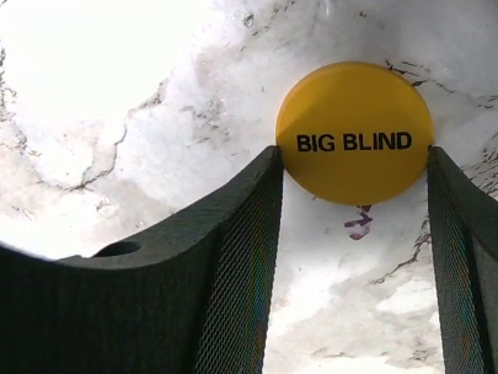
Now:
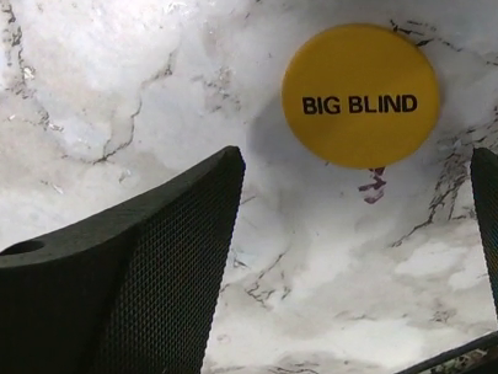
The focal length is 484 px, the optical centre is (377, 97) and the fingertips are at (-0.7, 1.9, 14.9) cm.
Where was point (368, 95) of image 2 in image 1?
[363, 132]
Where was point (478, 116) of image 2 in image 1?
[468, 157]
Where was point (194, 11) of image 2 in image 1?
[189, 42]
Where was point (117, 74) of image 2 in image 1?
[103, 101]
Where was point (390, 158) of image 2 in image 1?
[381, 195]
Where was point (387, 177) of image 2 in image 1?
[374, 214]
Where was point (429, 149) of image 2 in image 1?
[419, 187]
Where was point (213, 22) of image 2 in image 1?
[207, 54]
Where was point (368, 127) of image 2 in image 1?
[361, 164]
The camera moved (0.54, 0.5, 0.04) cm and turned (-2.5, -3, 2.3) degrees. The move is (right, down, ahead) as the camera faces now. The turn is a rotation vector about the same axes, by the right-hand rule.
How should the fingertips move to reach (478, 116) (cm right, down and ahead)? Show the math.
Match in image 1: (468, 157)
Lens distortion: small
Corrected for the turn = (468, 157) rotated by (2.5, 3, -2.3) degrees = (496, 132)
Parallax in x = 496 - 478 = 18 px
Pixels from centre = 496 - 377 = 119 px
Depth = (focal length * move right - pixels from centre * move ahead) / parallax = (484 * 0.54 - 119 * 0.04) / 18 = (261.36 - 4.76) / 18 = 256.6 / 18 = 14.3 cm
Right of the camera = (x - centre x) * depth / focal length = (478 - 377) * 14.3 / 484 = 3.0 cm
Down from the camera = (y - centre y) * depth / focal length = (116 - 97) * 14.3 / 484 = 0.6 cm
From the fingertips = (right, down, depth) - fingertips = (3.0, 0.6, 14.3) - (-0.7, 1.9, 14.9) = (3.7, -1.3, -0.6) cm
Between the fingers? maybe
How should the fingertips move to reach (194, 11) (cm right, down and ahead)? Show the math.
Match in image 1: (189, 42)
Lens distortion: small
Corrected for the turn = (189, 42) rotated by (2.5, 3, -2.3) degrees = (214, 29)
Parallax in x = 214 - 194 = 20 px
Pixels from centre = 214 - 377 = -163 px
Depth = (focal length * move right - pixels from centre * move ahead) / parallax = (484 * 0.54 - (-163) * 0.04) / 20 = (261.36 - (-6.52)) / 20 = 267.88 / 20 = 13.4 cm
Right of the camera = (x - centre x) * depth / focal length = (194 - 377) * 13.4 / 484 = -5.1 cm
Down from the camera = (y - centre y) * depth / focal length = (11 - 97) * 13.4 / 484 = -2.4 cm
From the fingertips = (right, down, depth) - fingertips = (-5.1, -2.4, 13.4) - (-0.7, 1.9, 14.9) = (-4.4, -4.3, -1.5) cm
Between the fingers? no
